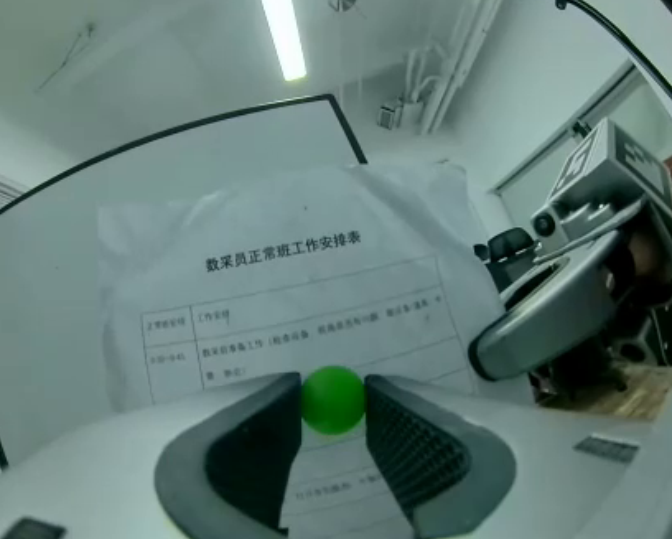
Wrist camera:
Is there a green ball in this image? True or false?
true
